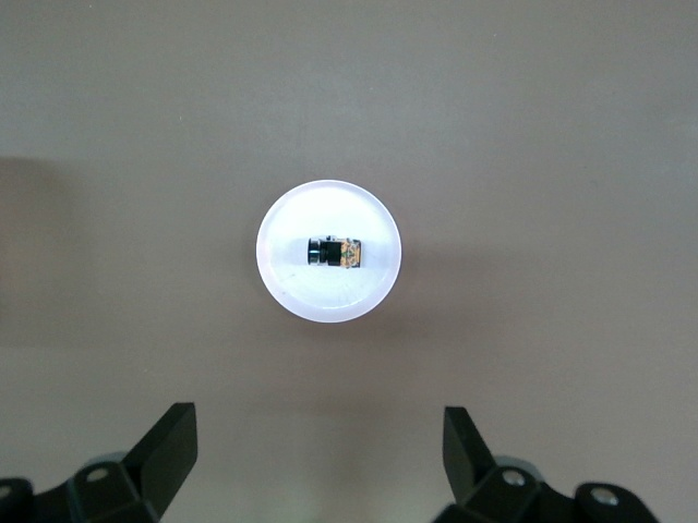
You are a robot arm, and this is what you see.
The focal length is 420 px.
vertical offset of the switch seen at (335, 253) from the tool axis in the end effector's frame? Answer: 0.030 m up.
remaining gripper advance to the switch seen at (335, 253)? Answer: 0.370 m.
